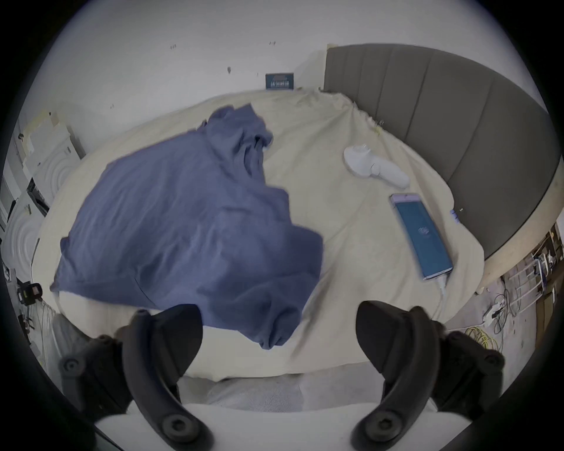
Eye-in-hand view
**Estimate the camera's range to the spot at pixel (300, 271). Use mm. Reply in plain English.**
Seen from the camera, the spot at pixel (300, 271) lies at a depth of 181mm.

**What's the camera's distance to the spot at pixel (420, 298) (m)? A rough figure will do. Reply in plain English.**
The spot at pixel (420, 298) has a depth from the camera of 0.15m.

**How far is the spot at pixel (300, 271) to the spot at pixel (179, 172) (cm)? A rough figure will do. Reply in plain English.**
From the spot at pixel (300, 271) to the spot at pixel (179, 172) it is 30cm.

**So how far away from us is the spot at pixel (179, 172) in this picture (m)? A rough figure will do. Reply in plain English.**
The depth of the spot at pixel (179, 172) is 0.29m.

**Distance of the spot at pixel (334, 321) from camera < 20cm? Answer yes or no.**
Yes.

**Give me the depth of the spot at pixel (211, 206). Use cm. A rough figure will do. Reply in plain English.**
Relative to the camera, the spot at pixel (211, 206) sits at a depth of 23cm.

